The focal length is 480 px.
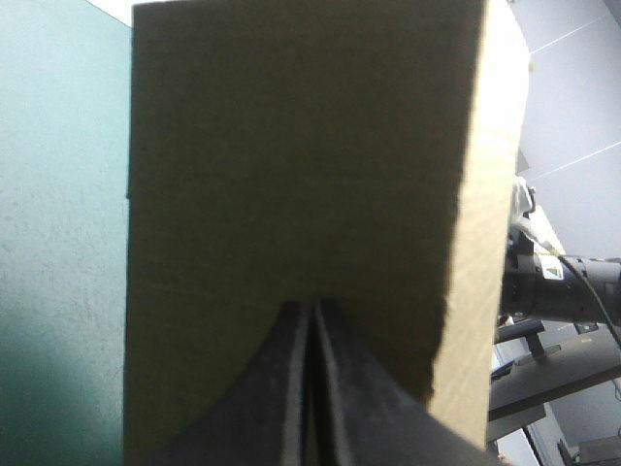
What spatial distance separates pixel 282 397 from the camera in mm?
75

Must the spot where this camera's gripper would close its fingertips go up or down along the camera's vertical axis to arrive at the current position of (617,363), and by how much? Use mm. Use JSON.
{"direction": "down", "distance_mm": 237}

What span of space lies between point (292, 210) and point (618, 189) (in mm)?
2807

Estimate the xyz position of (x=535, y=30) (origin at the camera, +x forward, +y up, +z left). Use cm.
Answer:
(266.7, 98.3, -125.5)

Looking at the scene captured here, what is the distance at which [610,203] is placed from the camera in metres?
2.453

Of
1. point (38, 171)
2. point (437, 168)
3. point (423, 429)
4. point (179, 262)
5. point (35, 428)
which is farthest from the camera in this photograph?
point (38, 171)

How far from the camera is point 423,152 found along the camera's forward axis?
0.108m

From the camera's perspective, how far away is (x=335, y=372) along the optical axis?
0.083 meters

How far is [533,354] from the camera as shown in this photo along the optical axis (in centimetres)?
114.0

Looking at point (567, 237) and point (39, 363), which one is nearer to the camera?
point (39, 363)

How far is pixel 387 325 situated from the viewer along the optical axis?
11.4cm

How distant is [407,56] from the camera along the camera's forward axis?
10.7cm

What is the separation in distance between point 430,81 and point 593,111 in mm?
2862

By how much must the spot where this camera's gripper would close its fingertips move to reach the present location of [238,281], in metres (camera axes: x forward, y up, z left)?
(0.010, 0.012, 0.020)

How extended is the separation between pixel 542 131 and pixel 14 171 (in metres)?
2.673

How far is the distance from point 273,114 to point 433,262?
0.054 metres

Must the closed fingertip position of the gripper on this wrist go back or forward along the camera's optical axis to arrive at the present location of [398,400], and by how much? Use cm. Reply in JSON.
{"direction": "back", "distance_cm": 4.6}

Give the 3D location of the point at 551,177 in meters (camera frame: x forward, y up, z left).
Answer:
(2.563, 0.169, -1.295)

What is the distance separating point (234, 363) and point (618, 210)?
279.9 centimetres

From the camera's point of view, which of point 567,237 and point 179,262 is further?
point 567,237

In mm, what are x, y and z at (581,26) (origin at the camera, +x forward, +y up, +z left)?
(2580, 972, -1462)

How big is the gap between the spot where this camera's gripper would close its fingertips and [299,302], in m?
0.009

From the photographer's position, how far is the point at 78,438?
0.365 m

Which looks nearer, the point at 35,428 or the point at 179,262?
the point at 179,262

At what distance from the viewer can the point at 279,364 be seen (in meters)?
0.086

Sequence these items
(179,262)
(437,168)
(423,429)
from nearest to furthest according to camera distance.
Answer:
(423,429), (437,168), (179,262)

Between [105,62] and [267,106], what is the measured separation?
1.864 feet
